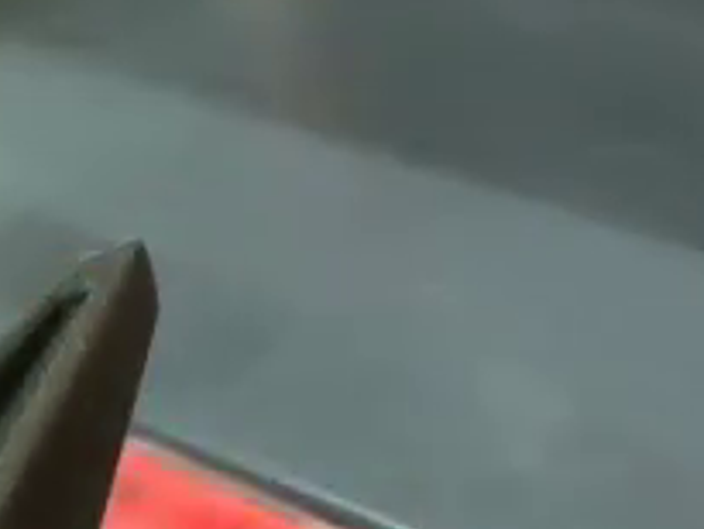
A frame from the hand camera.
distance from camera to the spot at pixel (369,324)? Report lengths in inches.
14.1 inches

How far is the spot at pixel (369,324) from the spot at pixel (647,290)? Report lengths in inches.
3.5 inches

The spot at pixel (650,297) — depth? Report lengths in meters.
0.348 meters

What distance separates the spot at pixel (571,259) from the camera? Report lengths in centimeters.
36.4 centimeters

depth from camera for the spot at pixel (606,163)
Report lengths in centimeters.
39.6 centimeters

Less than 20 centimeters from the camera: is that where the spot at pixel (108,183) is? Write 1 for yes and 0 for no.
0

